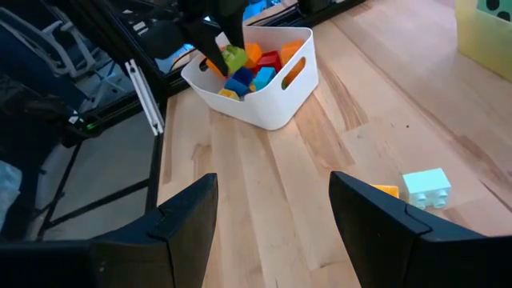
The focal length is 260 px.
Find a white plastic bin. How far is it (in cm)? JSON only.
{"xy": [269, 106], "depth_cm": 33.5}
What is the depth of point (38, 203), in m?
2.113
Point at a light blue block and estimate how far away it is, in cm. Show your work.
Location: (427, 183)
Endpoints: (425, 171), (431, 205)
Size in pixels = sqrt((431 - 425)^2 + (205 - 171)^2) = 35 px
Actual size ≈ 3.1 cm
Distance = focal length * actual size / size in pixels = 260 * 3.1 / 35 = 23.0 cm
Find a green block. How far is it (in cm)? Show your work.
Location: (234, 53)
Endpoints: (231, 45), (239, 68)
Size in pixels = sqrt((239 - 231)^2 + (68 - 45)^2) = 24 px
Actual size ≈ 3.4 cm
Distance = focal length * actual size / size in pixels = 260 * 3.4 / 24 = 36.8 cm
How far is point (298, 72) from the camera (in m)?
0.355
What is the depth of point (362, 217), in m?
0.083
